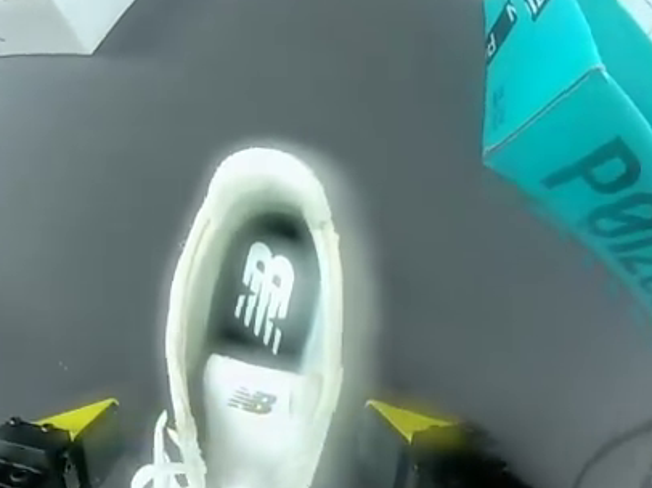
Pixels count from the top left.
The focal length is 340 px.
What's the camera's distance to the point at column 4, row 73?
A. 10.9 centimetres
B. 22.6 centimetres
B
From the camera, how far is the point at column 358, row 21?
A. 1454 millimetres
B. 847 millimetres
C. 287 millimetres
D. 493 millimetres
C
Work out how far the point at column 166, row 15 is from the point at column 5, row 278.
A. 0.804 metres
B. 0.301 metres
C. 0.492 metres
B
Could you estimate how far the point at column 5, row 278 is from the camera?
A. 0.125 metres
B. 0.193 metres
B
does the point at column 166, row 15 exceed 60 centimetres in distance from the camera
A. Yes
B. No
B
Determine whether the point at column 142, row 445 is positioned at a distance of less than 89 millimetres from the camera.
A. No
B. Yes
A
